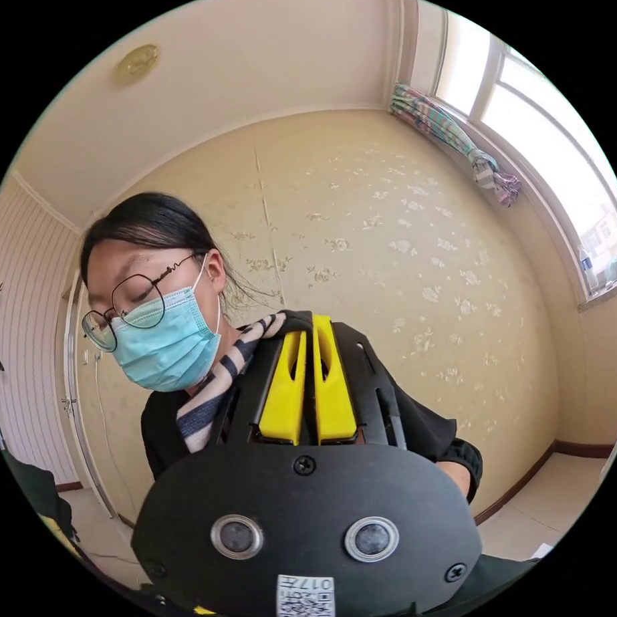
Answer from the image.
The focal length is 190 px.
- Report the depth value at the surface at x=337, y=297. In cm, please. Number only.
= 82.1
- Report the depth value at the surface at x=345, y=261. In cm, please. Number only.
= 86.9
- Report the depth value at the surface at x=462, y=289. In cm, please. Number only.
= 77.6
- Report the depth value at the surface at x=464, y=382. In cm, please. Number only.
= 64.5
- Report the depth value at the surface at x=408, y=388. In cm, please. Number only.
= 66.9
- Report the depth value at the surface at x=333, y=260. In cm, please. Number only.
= 87.6
